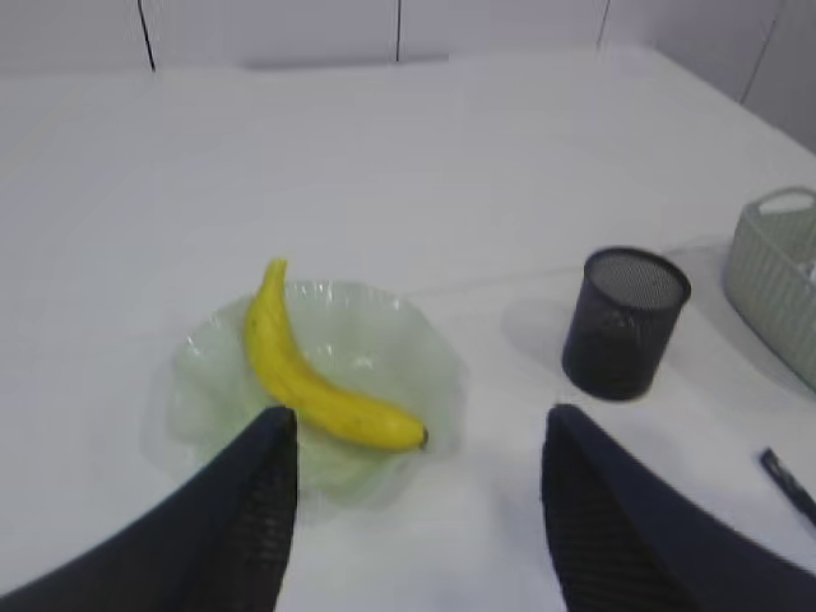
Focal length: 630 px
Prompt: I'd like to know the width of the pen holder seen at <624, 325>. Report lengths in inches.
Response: It measures about 3.0 inches.

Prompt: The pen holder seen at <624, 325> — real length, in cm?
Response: I'd say 13.0 centimeters.

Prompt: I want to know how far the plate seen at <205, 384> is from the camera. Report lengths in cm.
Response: I'd estimate 48.4 centimeters.

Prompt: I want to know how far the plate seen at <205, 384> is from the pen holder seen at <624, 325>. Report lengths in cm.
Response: My estimate is 32.8 centimeters.

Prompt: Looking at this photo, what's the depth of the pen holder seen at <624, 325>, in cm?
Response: It's 49.2 centimeters away.

